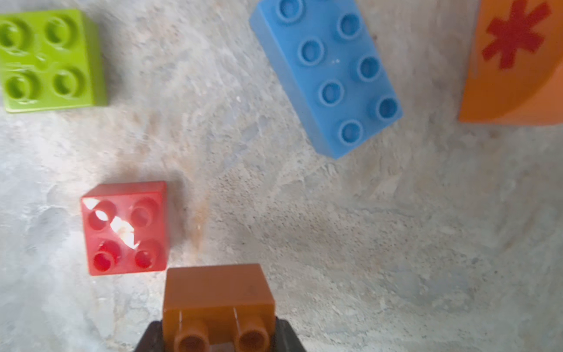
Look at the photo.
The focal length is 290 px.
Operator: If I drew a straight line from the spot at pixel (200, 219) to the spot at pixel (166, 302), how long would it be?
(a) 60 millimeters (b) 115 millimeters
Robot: a
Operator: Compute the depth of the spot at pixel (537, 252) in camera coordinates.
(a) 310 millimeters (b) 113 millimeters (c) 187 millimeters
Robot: c
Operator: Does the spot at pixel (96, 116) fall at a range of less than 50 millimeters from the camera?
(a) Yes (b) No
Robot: b
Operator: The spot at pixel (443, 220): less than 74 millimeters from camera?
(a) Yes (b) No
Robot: b
